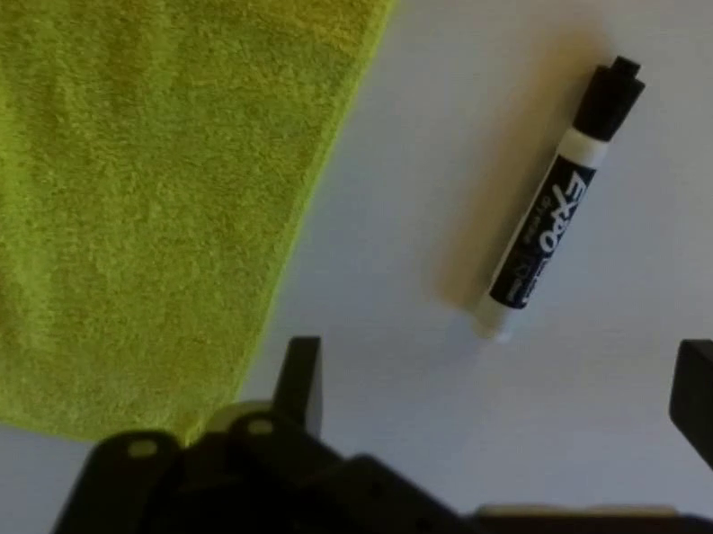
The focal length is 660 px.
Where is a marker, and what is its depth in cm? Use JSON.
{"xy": [613, 87], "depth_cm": 23.3}
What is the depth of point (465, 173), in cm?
26.1
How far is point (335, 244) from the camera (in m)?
0.27
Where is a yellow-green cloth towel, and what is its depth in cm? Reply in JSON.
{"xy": [74, 98], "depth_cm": 23.6}
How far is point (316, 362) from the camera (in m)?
0.14
